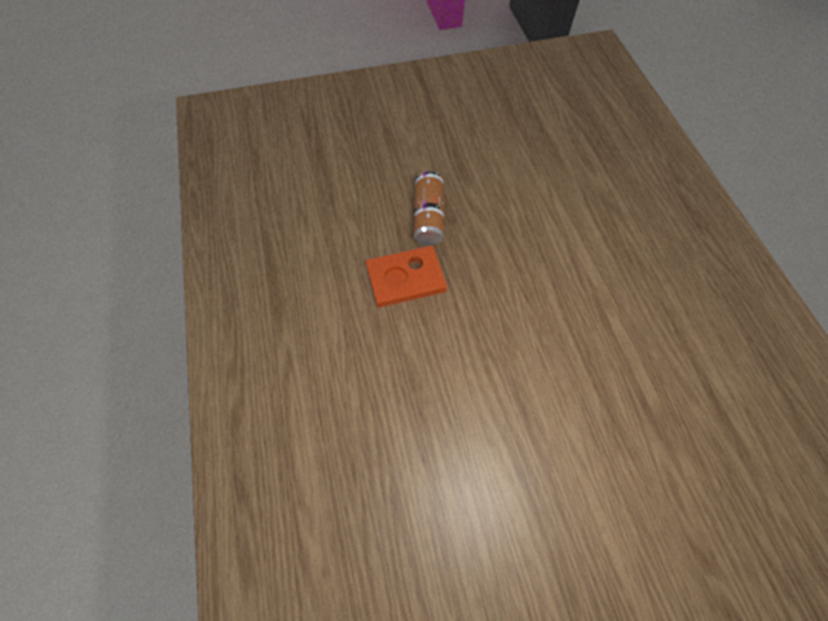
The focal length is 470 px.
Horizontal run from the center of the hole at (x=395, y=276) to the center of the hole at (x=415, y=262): 4.4 centimetres
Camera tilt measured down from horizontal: 63°
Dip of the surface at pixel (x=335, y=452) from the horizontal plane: 0°
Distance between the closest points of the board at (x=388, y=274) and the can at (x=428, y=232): 0.9 centimetres
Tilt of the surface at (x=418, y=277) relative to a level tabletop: 0°
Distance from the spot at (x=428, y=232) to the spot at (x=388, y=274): 10.1 centimetres
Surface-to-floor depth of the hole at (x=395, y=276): 0.8 centimetres
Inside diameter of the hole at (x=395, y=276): 4.1 centimetres
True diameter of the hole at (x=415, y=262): 2.6 centimetres
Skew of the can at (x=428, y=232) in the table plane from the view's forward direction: 0°
